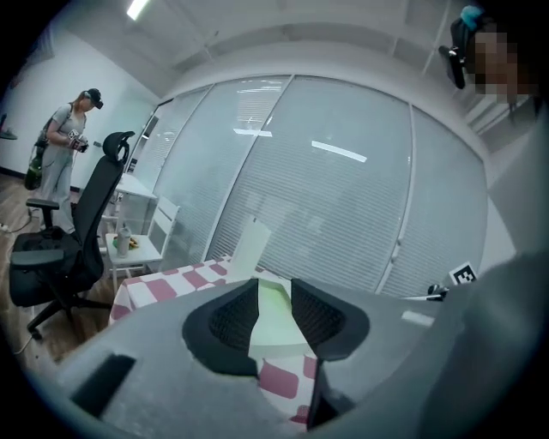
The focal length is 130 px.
Question: Need depth of the surface at (288,219) from the camera. [metres] A rough figure will do. Answer in a sentence.
Answer: The depth of the surface at (288,219) is 0.76 m.

Question: In this image, which is closer: the surface at (302,107) or the surface at (383,134)? Answer in a sentence.
Answer: Of the surface at (302,107) and the surface at (383,134), the shallower in depth is the surface at (383,134).

Question: Depth-wise, the surface at (340,218) or the surface at (177,225): which comes first? Answer in a sentence.
Answer: The surface at (340,218) and the surface at (177,225) differ in depth, and the closer of them is the surface at (340,218).

Question: For the log: distance between the surface at (195,183) and the surface at (383,134)? [metres] A rough figure will do. Reply in plain English.
Answer: Straight-line distance, the surface at (195,183) to the surface at (383,134): 1.50 m.

Question: How far from the camera would you say the surface at (213,222) is? [metres] A rough figure will do. Answer in a sentence.
Answer: The depth of the surface at (213,222) is 0.87 m.

